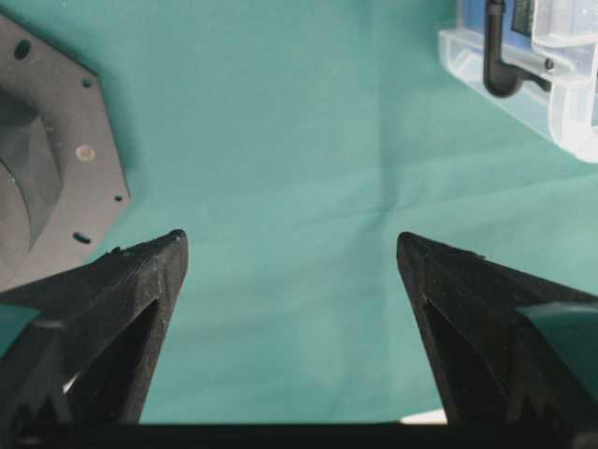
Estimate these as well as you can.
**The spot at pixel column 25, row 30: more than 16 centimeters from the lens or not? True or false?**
true

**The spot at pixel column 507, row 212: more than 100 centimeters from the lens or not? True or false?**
false

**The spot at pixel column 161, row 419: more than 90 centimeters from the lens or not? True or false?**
false

